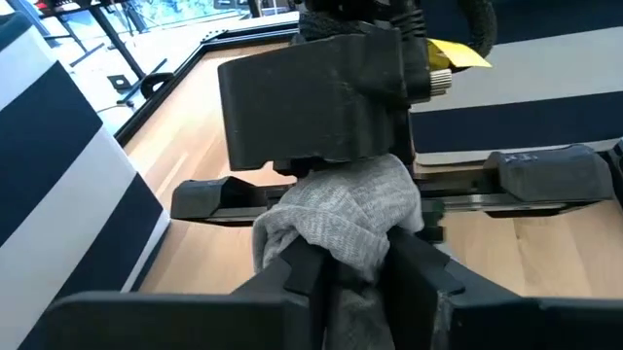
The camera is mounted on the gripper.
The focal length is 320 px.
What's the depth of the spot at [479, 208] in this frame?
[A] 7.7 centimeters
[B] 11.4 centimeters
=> [B] 11.4 centimeters
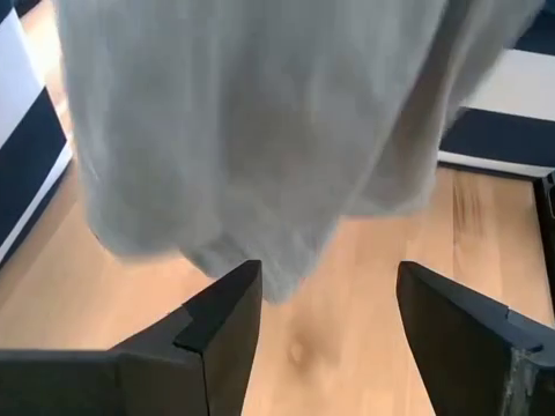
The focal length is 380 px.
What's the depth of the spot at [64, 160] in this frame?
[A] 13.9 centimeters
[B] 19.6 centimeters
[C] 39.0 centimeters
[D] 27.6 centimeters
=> [C] 39.0 centimeters
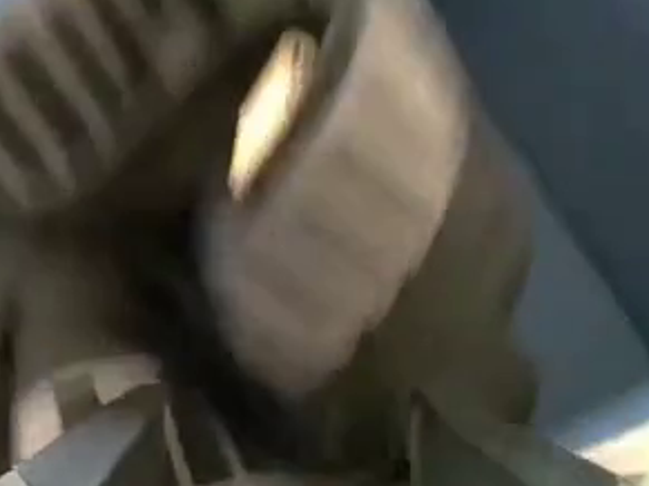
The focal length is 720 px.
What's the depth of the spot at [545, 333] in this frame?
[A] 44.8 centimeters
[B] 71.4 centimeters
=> [A] 44.8 centimeters
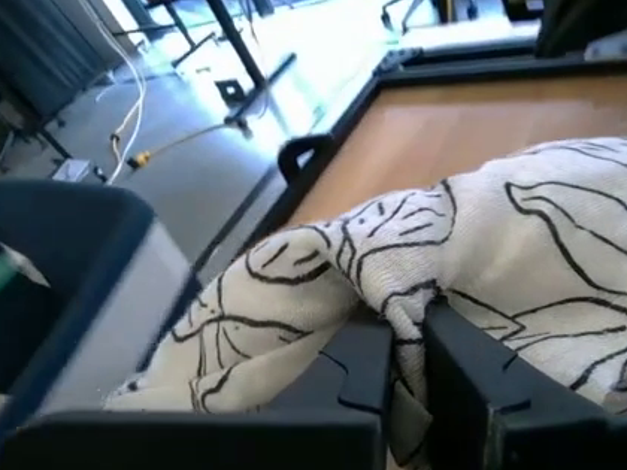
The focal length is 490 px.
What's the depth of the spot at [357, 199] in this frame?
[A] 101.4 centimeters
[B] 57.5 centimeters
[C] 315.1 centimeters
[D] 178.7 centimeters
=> [B] 57.5 centimeters
